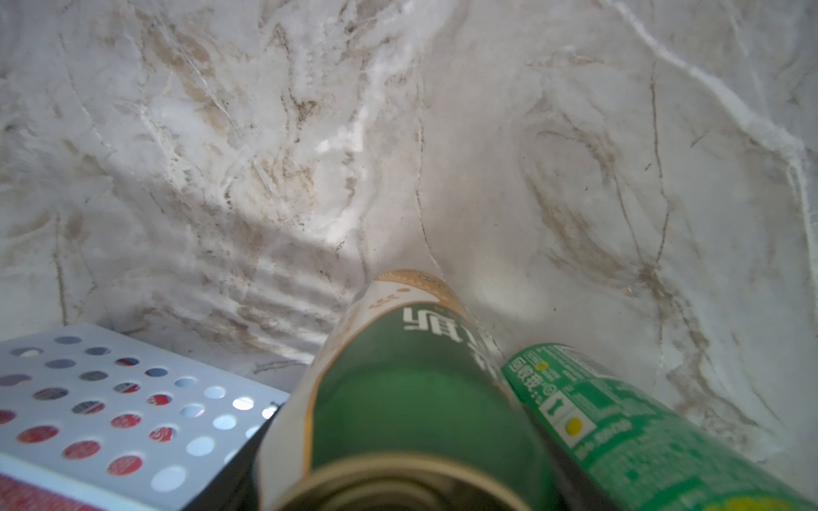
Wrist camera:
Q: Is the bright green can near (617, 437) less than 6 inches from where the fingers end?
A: Yes.
